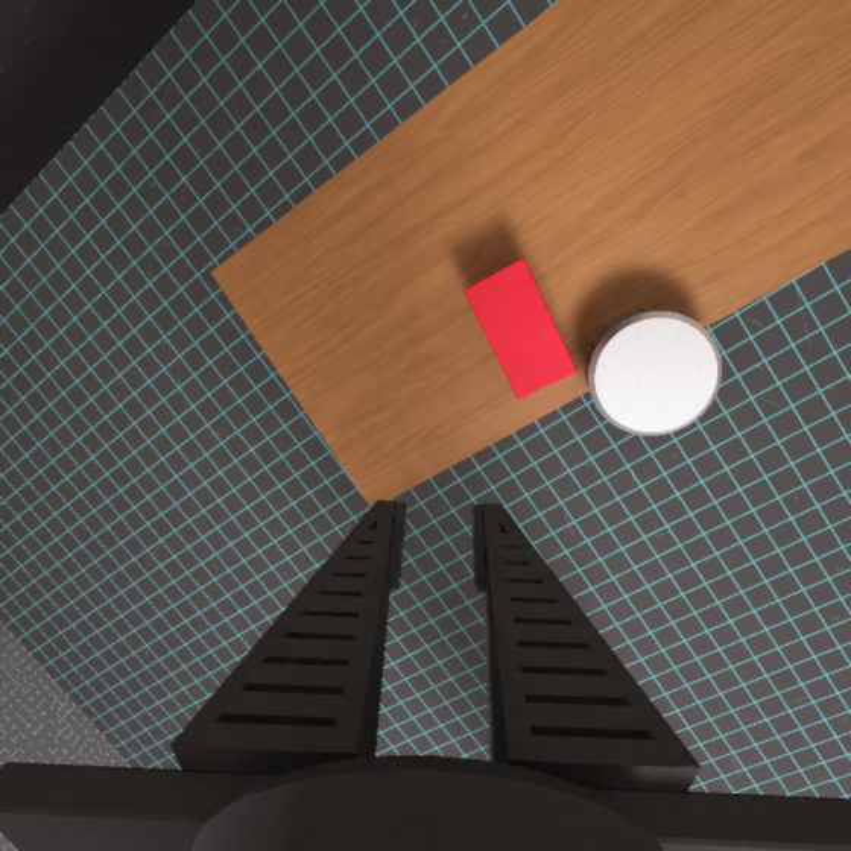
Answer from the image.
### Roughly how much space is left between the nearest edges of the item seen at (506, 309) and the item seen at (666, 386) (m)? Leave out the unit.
0.007

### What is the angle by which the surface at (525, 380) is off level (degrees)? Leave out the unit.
0

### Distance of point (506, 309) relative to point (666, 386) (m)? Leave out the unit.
0.118

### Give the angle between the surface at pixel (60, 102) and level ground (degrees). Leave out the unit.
90

